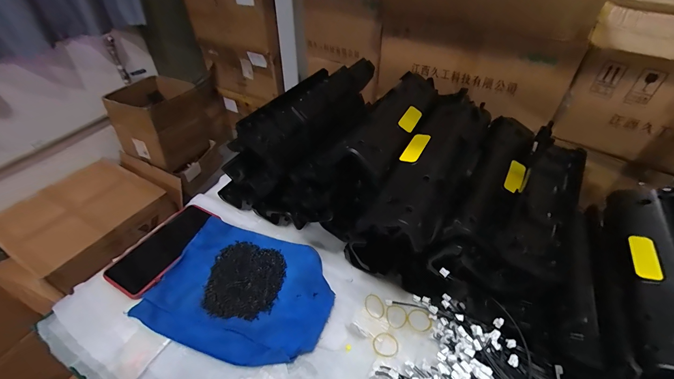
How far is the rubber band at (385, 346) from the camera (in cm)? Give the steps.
Endpoints: (371, 344), (399, 344)
True span ≈ 3.4 cm
Span in pixels = 399 − 371 = 28 px
Focal length ≈ 310 px
Distance from the camera = focal length × true span ÷ span in pixels = 310 × 3.4 ÷ 28 = 37.6 cm
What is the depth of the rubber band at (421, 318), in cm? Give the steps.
Endpoints: (407, 320), (432, 320)
True span ≈ 3.3 cm
Span in pixels = 432 − 407 = 25 px
Distance from the camera = focal length × true span ÷ span in pixels = 310 × 3.3 ÷ 25 = 40.9 cm
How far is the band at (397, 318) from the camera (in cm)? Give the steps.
Endpoints: (396, 305), (396, 328)
True span ≈ 3.1 cm
Span in pixels = 328 − 305 = 23 px
Distance from the camera = focal length × true span ÷ span in pixels = 310 × 3.1 ÷ 23 = 41.8 cm
